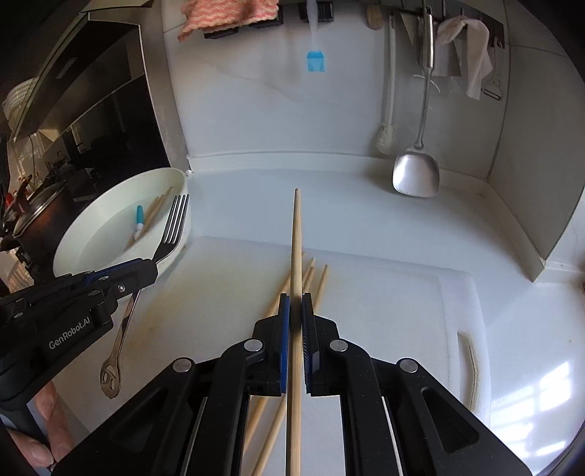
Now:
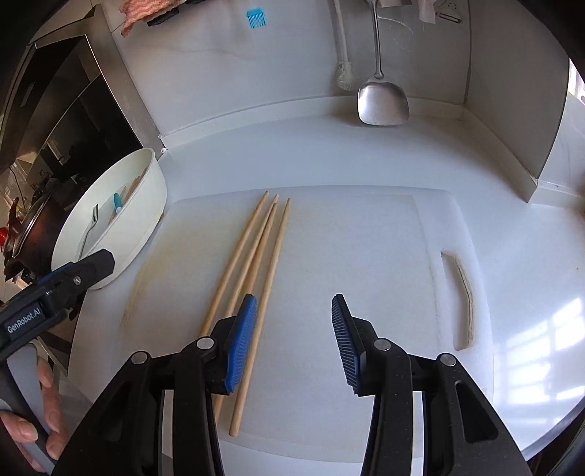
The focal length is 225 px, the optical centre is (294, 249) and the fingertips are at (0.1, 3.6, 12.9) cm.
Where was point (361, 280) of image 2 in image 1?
[387, 352]
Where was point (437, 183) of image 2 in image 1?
[458, 264]
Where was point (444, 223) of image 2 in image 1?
[462, 303]
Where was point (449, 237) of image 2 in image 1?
[465, 317]
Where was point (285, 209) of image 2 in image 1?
[322, 275]
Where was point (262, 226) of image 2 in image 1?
[299, 288]
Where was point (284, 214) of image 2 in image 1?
[321, 281]
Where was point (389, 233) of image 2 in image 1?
[415, 310]
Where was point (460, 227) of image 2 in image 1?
[475, 309]
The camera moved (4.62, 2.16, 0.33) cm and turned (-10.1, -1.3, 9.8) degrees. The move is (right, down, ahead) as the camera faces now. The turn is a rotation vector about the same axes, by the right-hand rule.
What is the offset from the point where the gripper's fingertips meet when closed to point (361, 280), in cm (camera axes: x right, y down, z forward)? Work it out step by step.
Same point in image 1: (387, 352)
Lens distortion: too large to triangulate
Depth ≈ 18.6 cm
Right of the camera ≈ 5.8 cm
Down from the camera ≈ 2.7 cm
Offset = (right, down, depth) - fingertips = (5.8, 2.7, 18.6) - (0.1, 3.6, 12.9) = (5.7, -0.9, 5.7) cm
Between the fingers? no
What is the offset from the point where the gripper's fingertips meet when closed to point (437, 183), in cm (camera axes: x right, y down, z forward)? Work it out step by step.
Same point in image 1: (458, 264)
Lens distortion: too large to triangulate
Depth ≈ 24.4 cm
Right of the camera ≈ 18.8 cm
Down from the camera ≈ -8.6 cm
Offset = (right, down, depth) - fingertips = (18.8, -8.6, 24.4) - (0.1, 3.6, 12.9) = (18.7, -12.2, 11.5) cm
Between the fingers? no
